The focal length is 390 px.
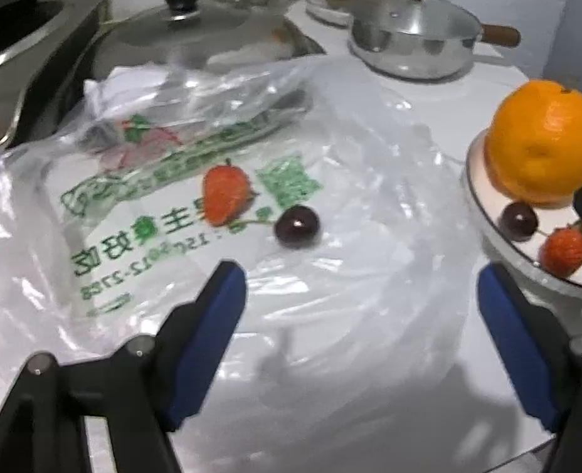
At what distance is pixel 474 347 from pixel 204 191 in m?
0.20

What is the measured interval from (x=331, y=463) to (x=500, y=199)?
0.22m

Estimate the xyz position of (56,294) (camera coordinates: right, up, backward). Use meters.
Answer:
(-0.127, -0.036, -0.179)

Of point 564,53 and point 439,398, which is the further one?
point 564,53

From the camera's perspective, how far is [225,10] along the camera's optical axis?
37.6 centimetres

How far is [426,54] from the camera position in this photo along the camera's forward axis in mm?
359

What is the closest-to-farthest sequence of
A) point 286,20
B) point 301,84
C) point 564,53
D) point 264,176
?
point 301,84, point 264,176, point 286,20, point 564,53

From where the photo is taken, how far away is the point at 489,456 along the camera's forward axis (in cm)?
16.1

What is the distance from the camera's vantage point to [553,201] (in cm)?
24.2

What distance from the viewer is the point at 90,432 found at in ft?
0.56

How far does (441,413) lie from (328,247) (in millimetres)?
127

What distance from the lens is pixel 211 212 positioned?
0.858 feet

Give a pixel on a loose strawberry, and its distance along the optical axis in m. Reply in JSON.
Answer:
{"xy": [225, 191], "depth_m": 0.257}

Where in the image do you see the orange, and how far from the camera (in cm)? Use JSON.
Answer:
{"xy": [542, 147], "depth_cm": 21.2}

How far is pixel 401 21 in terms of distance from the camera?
359 mm

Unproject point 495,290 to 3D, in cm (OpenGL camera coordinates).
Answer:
(5.7, -1.7, -9.8)

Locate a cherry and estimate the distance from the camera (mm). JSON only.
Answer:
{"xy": [297, 226], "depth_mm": 241}

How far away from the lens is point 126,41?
340mm

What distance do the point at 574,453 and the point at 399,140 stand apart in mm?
219

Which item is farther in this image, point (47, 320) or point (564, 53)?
point (564, 53)

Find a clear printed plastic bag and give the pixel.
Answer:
[360,191]
